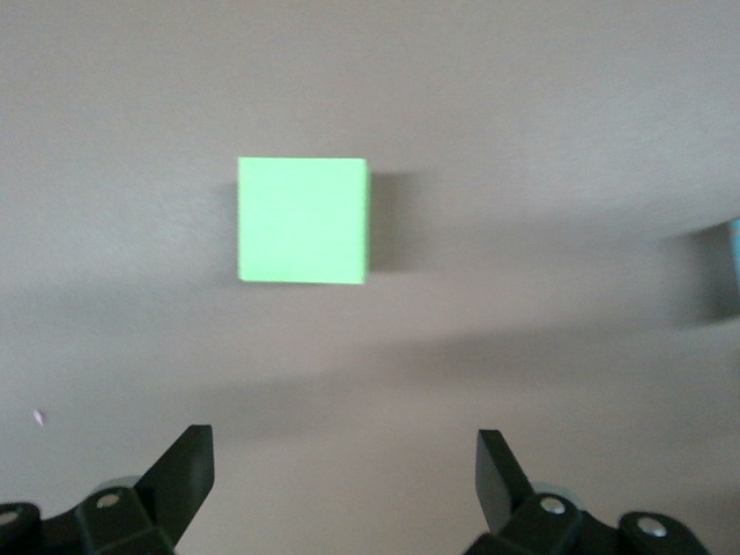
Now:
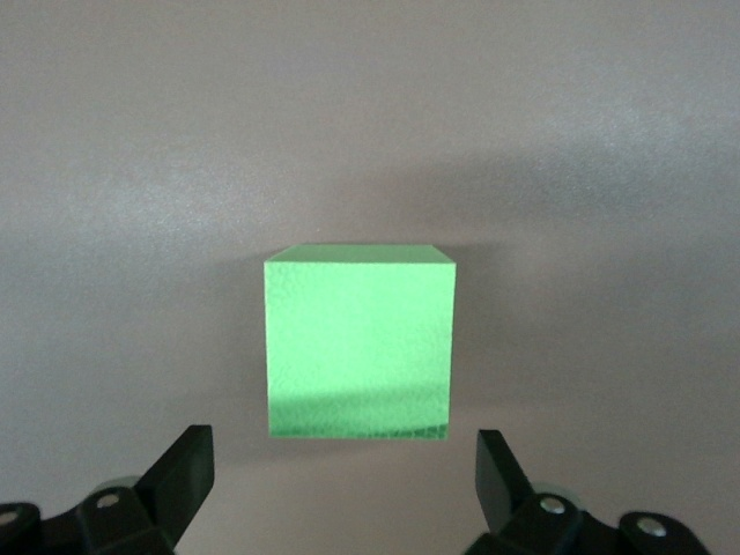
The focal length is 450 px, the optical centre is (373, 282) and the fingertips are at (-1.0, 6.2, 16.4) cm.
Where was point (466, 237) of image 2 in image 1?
[391, 168]
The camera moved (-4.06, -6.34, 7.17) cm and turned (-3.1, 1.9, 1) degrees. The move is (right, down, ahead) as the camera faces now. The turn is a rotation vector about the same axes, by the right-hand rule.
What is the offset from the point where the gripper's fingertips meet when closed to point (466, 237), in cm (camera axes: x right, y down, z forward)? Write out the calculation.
Match in image 1: (391, 168)
Lens distortion: small
Without the rotation = (391, 168) rotated by (3.1, -1.9, -1) degrees = (374, 142)
Disparity in y = 142 - 237 = -95 px
Pixels from centre = 142 - 282 = -140 px
Depth = (focal length * move down - pixels from centre * move ahead) / disparity = (450 * (-6.34) - (-140) * 7.17) / (-95) = (-2853 - (-1003.8)) / (-95) = -1849.2 / (-95) = 19.5 cm
Right of the camera = (x - centre x) * depth / focal length = (466 - 373) * 19.5 / 450 = 4.0 cm
Down from the camera = (y - centre y) * depth / focal length = (237 - 282) * 19.5 / 450 = -1.9 cm
From the fingertips = (right, down, depth) - fingertips = (4.0, -1.9, 19.5) - (-1.0, 6.2, 16.4) = (5.0, -8.1, 3.1) cm
Would closing now pinch that exact spot? no
